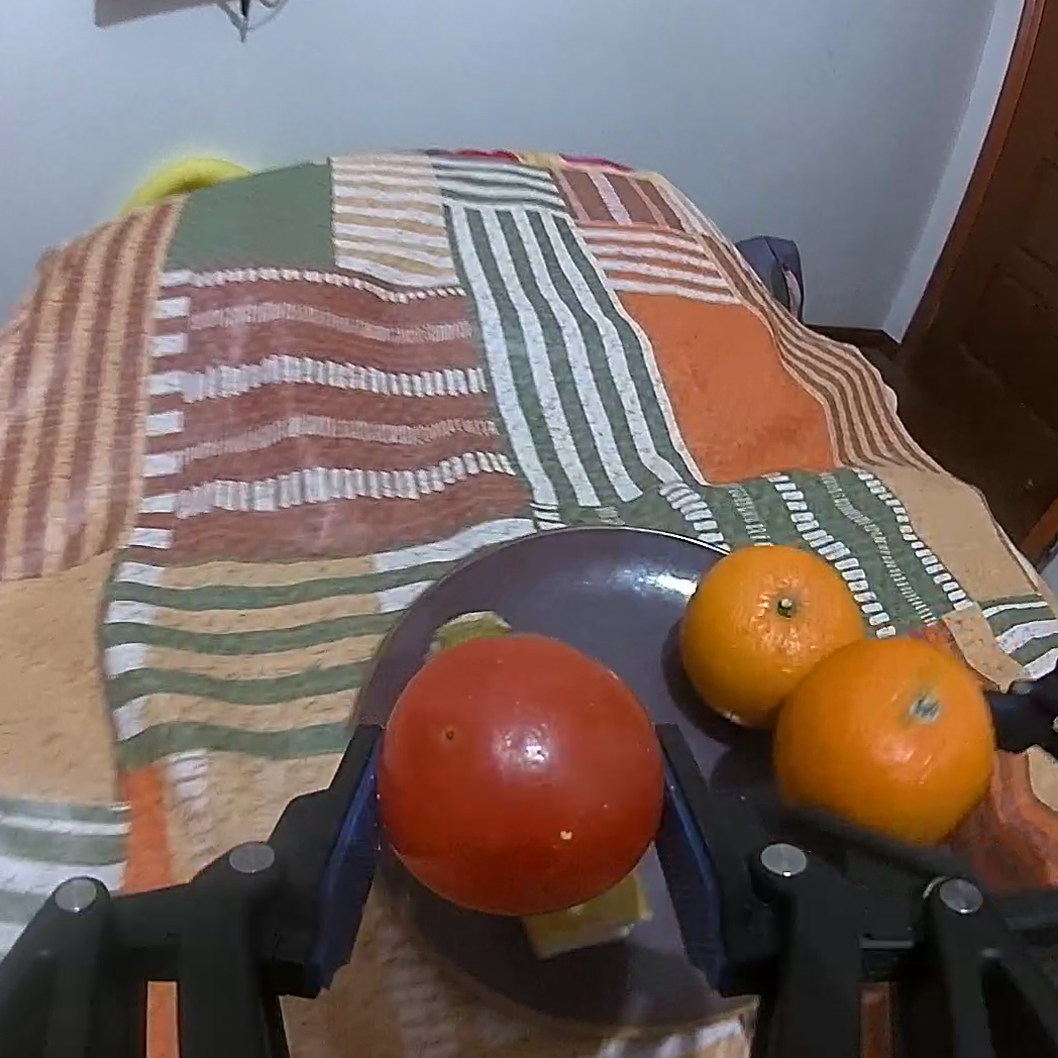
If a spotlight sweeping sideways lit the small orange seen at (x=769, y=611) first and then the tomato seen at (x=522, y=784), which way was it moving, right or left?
left

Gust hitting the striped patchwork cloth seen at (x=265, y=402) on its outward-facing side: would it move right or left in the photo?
right

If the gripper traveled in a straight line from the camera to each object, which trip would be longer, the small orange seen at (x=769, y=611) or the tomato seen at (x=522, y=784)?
the small orange

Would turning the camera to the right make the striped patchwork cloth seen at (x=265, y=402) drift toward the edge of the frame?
yes

